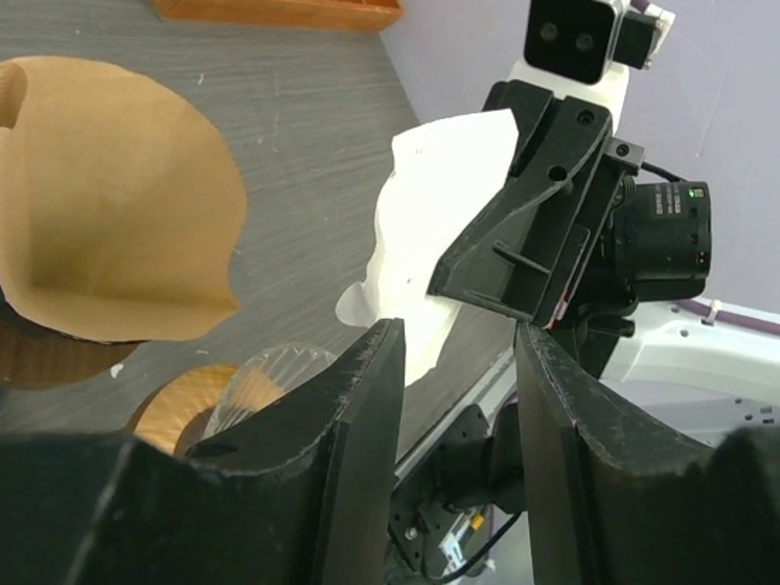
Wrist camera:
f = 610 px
Question: How far is it from the fingertips to the brown paper filter, in cm?
Answer: 18.6 cm

